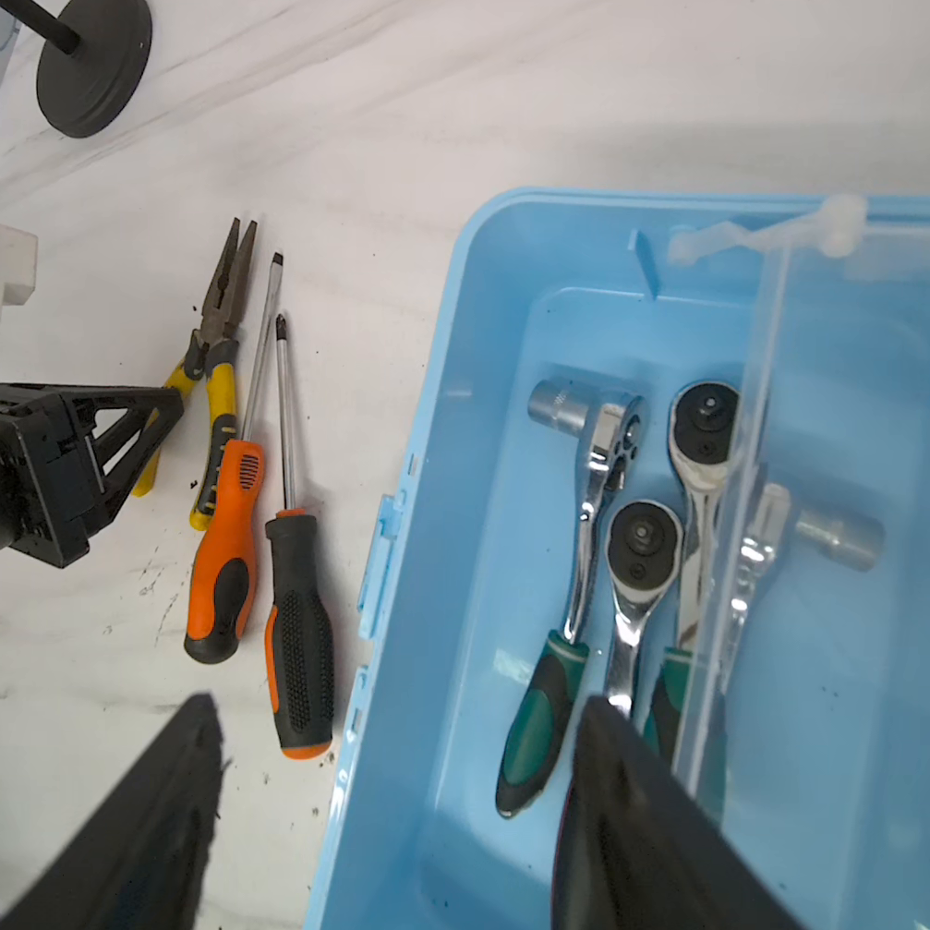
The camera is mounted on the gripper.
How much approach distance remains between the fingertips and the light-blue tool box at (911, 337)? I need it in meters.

0.129m

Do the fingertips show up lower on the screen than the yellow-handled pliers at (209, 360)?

yes

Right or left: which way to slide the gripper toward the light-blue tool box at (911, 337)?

right

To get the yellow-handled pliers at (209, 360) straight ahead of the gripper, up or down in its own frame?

down

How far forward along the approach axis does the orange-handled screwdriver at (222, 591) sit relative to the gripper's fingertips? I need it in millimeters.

163mm

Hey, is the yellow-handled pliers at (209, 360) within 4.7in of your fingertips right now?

no

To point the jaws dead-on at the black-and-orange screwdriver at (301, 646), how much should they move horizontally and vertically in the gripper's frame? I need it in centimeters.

3.7cm to the left, 13.0cm down

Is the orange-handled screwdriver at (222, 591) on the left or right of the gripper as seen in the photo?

left

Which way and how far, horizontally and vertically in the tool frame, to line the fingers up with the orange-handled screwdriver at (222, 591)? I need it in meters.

0.079m to the left, 0.130m down

